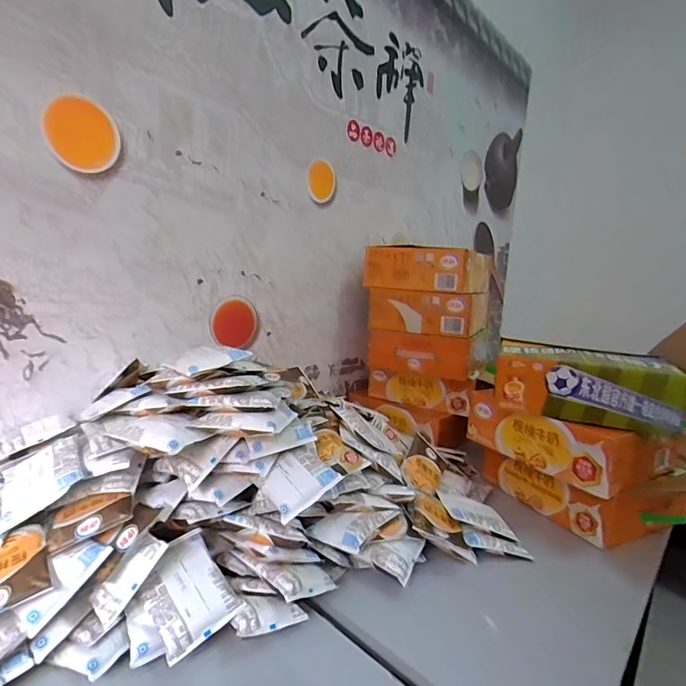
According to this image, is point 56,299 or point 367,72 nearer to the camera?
point 56,299

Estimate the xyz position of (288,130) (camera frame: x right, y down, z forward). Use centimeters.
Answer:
(-12.8, -49.7, 102.5)

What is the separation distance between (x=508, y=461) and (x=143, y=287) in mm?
839

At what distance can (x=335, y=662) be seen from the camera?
0.512 m

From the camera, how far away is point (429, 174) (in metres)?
1.500

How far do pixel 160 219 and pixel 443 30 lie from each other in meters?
1.170

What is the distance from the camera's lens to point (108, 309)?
793 mm

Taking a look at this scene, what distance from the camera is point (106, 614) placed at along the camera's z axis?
0.500m

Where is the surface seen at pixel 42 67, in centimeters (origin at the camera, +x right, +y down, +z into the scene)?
(-45.6, -41.8, 66.5)

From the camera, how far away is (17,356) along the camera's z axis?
705 mm

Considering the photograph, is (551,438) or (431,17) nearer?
(551,438)

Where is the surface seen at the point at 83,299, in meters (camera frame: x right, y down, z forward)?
(-0.450, -0.075, 0.760)

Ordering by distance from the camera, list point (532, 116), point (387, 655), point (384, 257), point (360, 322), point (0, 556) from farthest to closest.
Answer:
point (532, 116) > point (360, 322) > point (384, 257) > point (387, 655) > point (0, 556)

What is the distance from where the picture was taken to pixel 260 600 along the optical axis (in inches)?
21.90

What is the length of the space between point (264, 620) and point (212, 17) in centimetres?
102.2

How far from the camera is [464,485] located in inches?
35.66

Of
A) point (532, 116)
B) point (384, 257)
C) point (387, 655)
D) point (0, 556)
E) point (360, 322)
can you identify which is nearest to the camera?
point (0, 556)

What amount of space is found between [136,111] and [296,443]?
2.108 ft

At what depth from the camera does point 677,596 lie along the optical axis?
5.360ft

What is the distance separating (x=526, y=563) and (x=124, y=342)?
0.812m

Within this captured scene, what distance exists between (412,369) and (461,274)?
0.936ft

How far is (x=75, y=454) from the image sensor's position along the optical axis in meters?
0.592

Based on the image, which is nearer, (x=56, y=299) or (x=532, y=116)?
(x=56, y=299)
